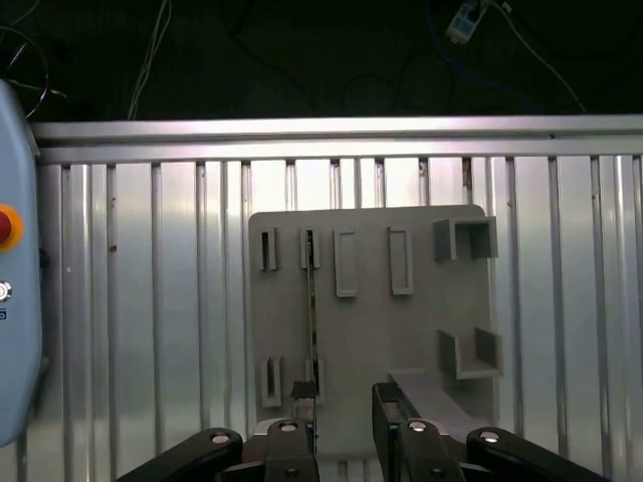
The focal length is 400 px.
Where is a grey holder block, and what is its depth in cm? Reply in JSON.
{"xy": [469, 356], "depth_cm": 34.0}
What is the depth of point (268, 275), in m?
0.343
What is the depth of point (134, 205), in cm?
34.9
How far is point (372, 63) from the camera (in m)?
1.195
